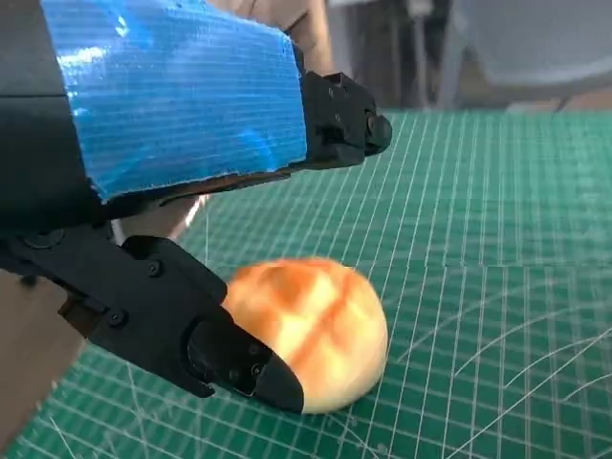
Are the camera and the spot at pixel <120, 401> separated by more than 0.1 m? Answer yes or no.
Yes

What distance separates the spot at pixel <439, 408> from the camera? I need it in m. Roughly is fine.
0.16 m

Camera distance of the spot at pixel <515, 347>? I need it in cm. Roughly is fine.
17 cm

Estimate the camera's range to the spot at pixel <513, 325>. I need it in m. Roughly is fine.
0.17 m

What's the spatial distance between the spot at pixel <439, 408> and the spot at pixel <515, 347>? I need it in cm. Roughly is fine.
5 cm

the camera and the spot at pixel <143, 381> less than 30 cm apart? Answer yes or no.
Yes

